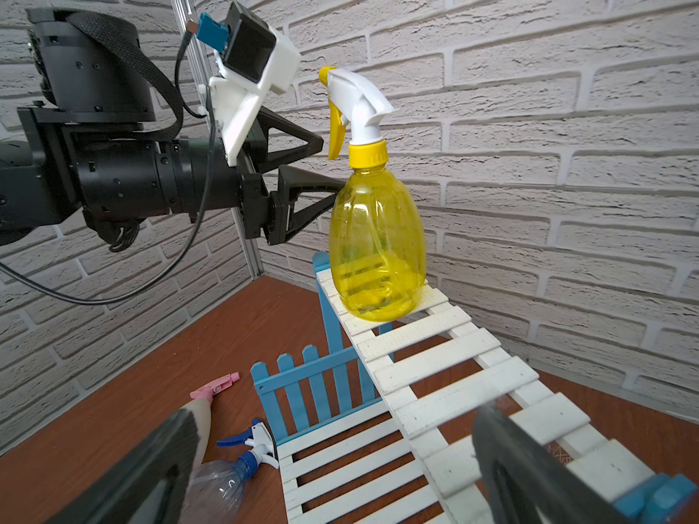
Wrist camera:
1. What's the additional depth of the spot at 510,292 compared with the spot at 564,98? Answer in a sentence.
From the viewpoint, the spot at 510,292 is farther than the spot at 564,98 by approximately 15.9 cm.
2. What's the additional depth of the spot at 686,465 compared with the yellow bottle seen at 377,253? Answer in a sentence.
From the viewpoint, the spot at 686,465 is farther than the yellow bottle seen at 377,253 by approximately 16.8 cm.
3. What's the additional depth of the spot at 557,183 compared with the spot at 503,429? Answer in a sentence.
From the viewpoint, the spot at 557,183 is farther than the spot at 503,429 by approximately 36.3 cm.
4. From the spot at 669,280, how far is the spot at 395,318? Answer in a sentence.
The straight-line distance between the spot at 669,280 and the spot at 395,318 is 43.1 cm.
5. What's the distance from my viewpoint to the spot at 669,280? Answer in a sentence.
From the lens, the spot at 669,280 is about 42.6 cm away.
